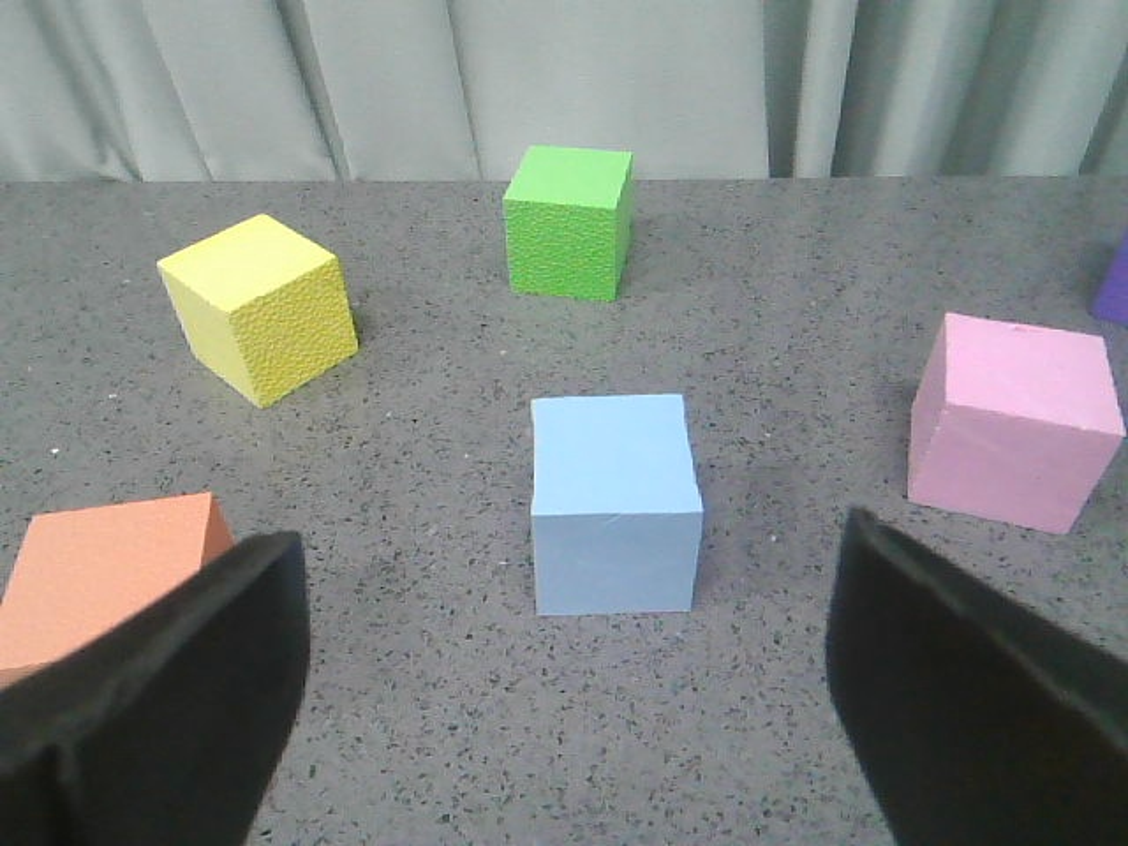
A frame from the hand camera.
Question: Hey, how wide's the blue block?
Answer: 5.8 cm

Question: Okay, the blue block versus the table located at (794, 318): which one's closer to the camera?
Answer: the blue block

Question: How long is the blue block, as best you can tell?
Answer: 8.4 cm

